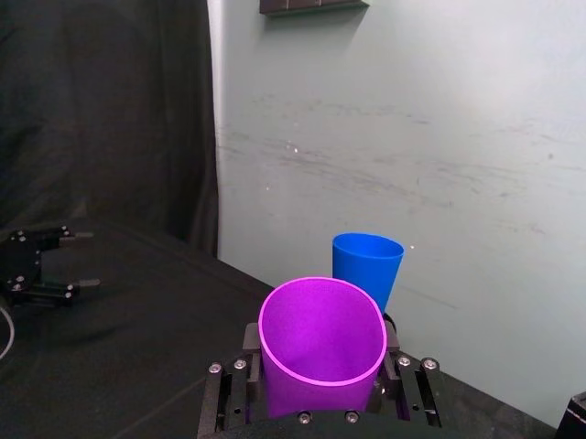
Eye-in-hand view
With the spot at (x=251, y=390) set to zero depth, the spot at (x=160, y=347) sits at 293 millimetres.
Comparing how far the spot at (x=158, y=94) and the spot at (x=182, y=285) are from the camera, the nearer is the spot at (x=182, y=285).
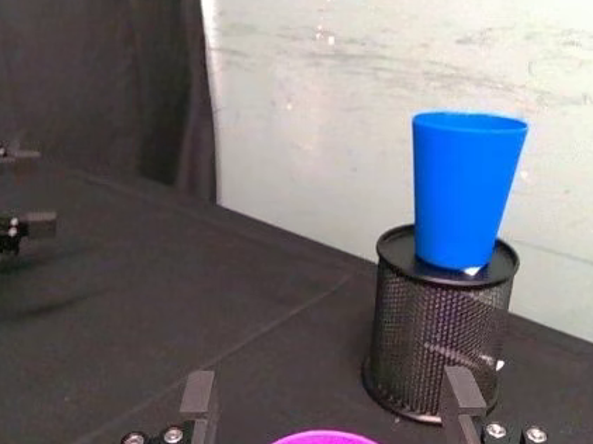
With the spot at (x=401, y=287) set to zero depth, the spot at (x=99, y=33) sits at 551 millimetres.
Comparing how far the spot at (x=23, y=333) and the spot at (x=581, y=135) are from the camera, the nearer is the spot at (x=23, y=333).
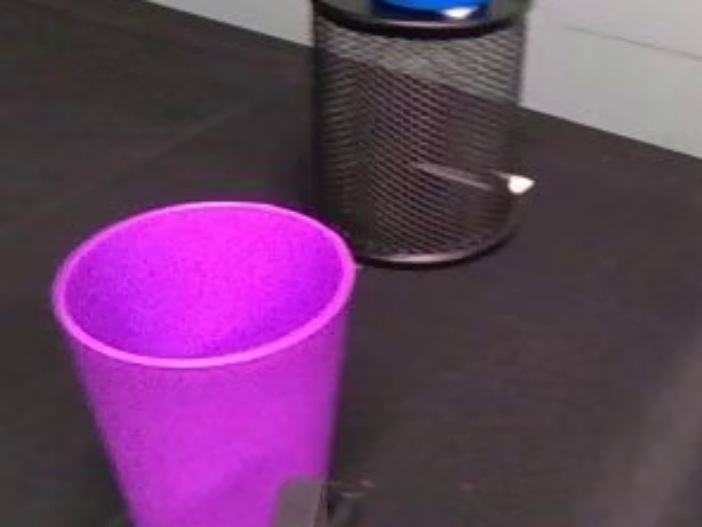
With the spot at (x=228, y=257) set to zero depth, the spot at (x=653, y=340) sits at 85 millimetres.
Comparing how far the spot at (x=105, y=414) and the spot at (x=243, y=286) are from the camera, the nearer is the spot at (x=105, y=414).
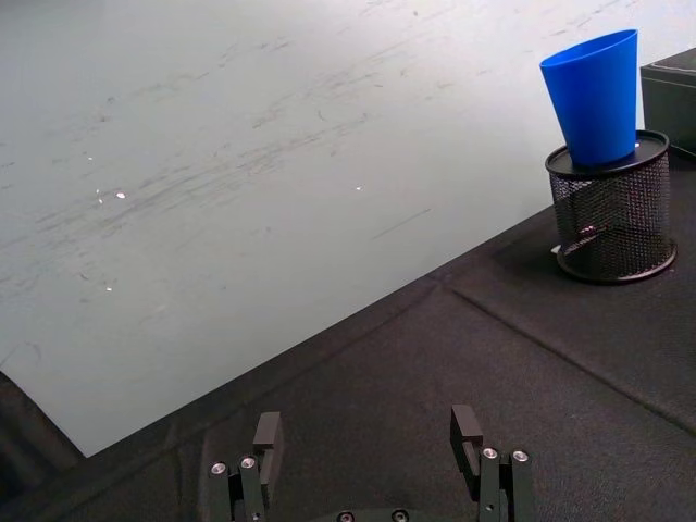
Comparing how far the spot at (x=547, y=489) and the spot at (x=578, y=206) are from the camera, the nearer is the spot at (x=547, y=489).
